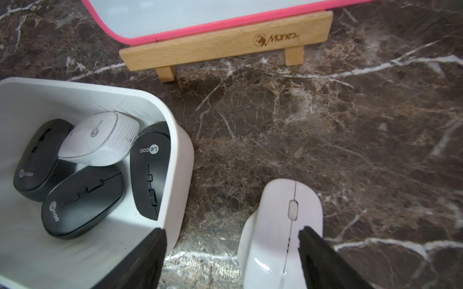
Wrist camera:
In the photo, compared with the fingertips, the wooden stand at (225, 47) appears higher.
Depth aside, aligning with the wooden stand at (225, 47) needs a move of 5 mm left and 96 mm up.
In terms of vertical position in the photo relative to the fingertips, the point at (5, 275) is further down.
